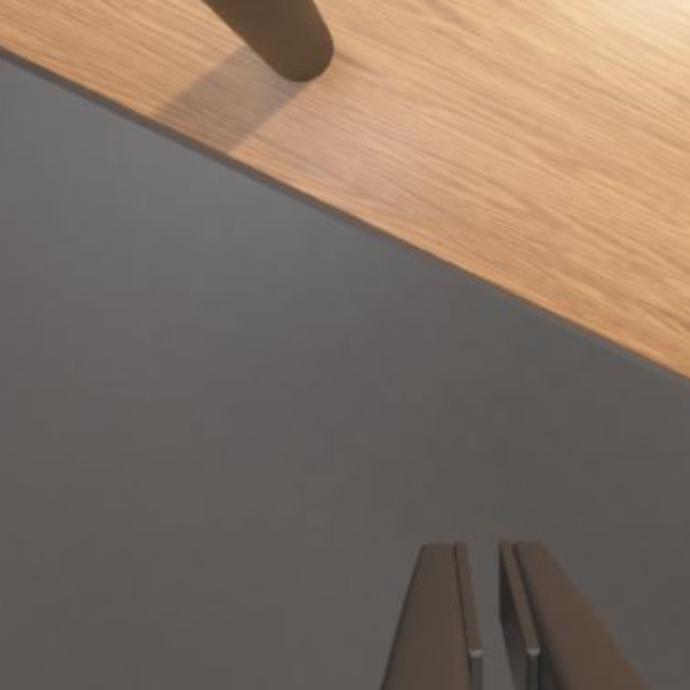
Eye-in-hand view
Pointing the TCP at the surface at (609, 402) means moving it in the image up.
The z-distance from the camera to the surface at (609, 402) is 20.9 cm.
